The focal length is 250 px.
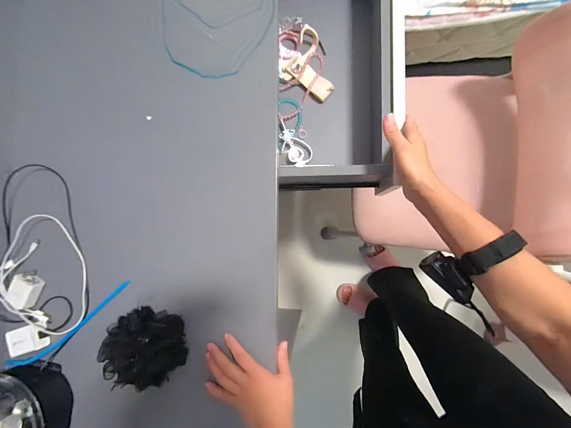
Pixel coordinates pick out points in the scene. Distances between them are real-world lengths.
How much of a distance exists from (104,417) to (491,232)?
0.668m

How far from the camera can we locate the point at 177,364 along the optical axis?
40.6 centimetres

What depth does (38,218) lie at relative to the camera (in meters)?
0.452

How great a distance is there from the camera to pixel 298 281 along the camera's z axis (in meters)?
1.188

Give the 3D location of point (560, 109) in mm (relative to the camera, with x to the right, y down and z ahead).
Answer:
(547, -208, 501)

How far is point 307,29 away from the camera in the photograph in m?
0.510

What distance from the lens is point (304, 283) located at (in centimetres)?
118.5

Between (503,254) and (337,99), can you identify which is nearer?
(503,254)

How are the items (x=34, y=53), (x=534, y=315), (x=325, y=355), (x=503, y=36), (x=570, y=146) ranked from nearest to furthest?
(x=534, y=315) → (x=570, y=146) → (x=34, y=53) → (x=503, y=36) → (x=325, y=355)

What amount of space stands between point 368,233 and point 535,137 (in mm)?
409

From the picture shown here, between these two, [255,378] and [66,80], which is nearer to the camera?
[255,378]

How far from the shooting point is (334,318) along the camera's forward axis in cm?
114.1

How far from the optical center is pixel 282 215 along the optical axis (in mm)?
1156

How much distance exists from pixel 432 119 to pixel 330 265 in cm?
72.4

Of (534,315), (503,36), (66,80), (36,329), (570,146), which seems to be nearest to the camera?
(534,315)

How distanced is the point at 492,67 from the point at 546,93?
392mm

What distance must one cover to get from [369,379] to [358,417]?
9.1cm

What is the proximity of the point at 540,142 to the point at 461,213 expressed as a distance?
0.426m

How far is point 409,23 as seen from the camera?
68.1 cm

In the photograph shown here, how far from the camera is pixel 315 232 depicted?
1.179 metres

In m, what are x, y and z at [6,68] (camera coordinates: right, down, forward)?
(-0.570, -0.298, 0.516)

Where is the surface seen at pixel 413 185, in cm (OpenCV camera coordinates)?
(17.1, -3.9, 33.8)

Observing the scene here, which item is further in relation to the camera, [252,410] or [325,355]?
[325,355]
